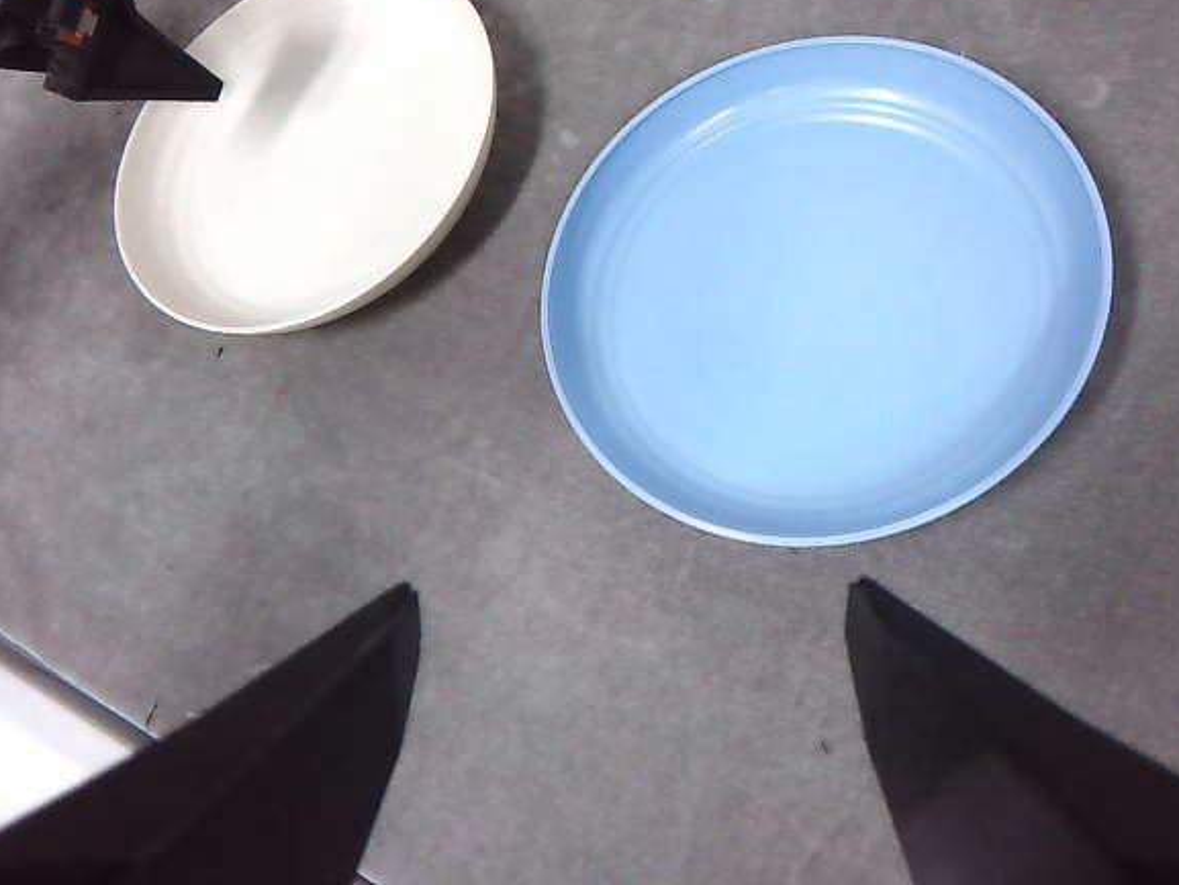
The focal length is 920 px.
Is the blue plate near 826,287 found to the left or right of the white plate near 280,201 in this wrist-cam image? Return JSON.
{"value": "right"}

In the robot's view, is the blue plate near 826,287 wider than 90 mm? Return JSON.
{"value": true}

